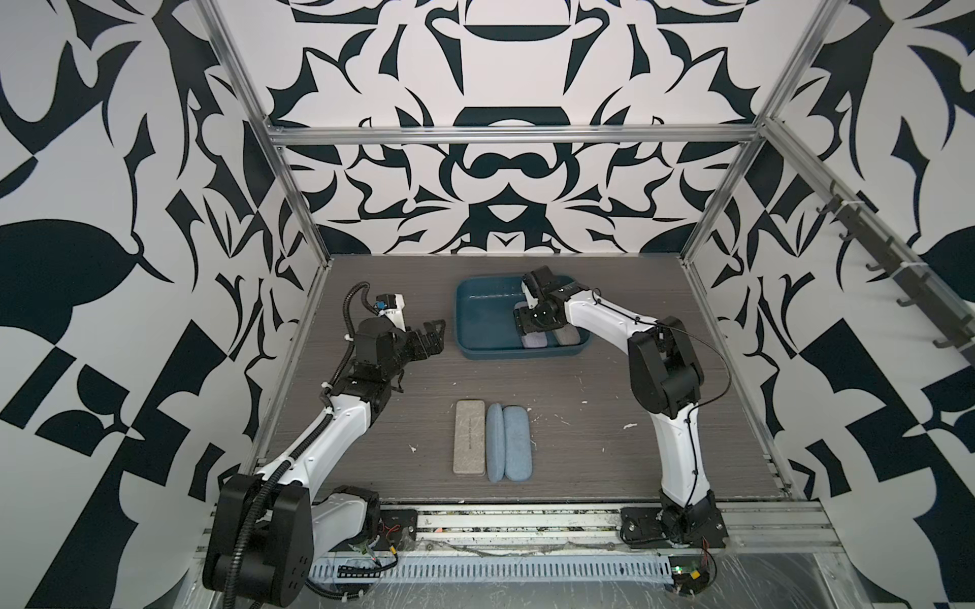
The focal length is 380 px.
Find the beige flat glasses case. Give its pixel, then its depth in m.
(469, 437), 0.839 m
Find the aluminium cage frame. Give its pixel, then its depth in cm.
(580, 130), 97.3 cm
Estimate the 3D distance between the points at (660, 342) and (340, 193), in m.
0.918
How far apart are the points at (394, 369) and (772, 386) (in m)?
0.878
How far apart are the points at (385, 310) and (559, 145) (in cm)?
62.7
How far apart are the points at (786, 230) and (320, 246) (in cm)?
125.1
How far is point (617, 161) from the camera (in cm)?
102.8
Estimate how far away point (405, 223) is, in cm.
118.3
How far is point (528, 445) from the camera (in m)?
0.835
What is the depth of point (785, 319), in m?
0.877
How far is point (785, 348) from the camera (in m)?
0.878
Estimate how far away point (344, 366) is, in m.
0.657
